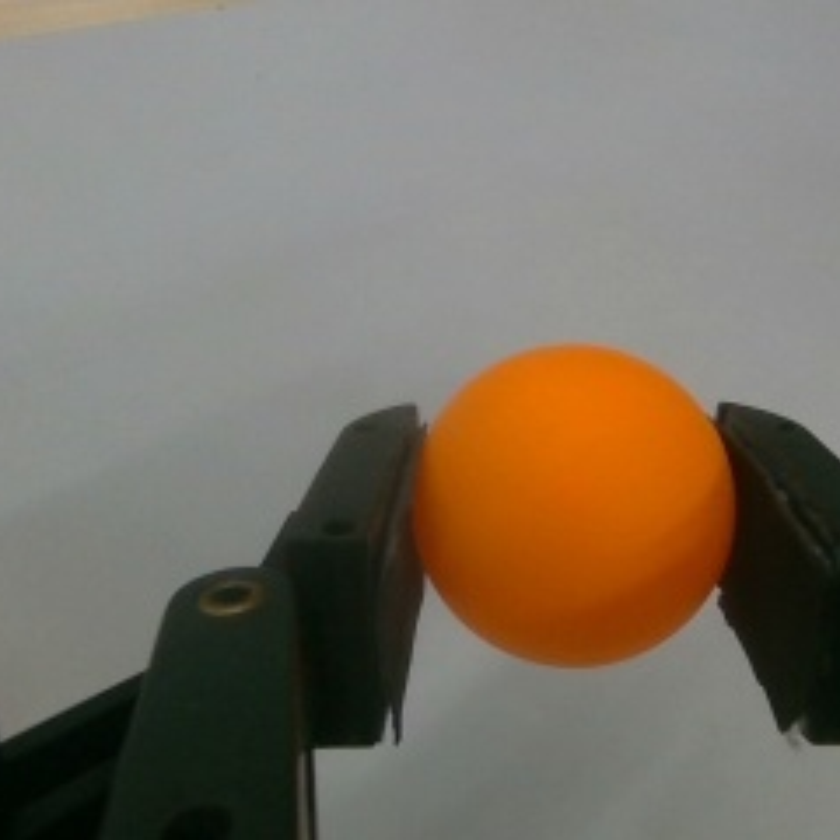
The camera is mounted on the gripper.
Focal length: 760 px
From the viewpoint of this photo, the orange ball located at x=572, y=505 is 3 in away.
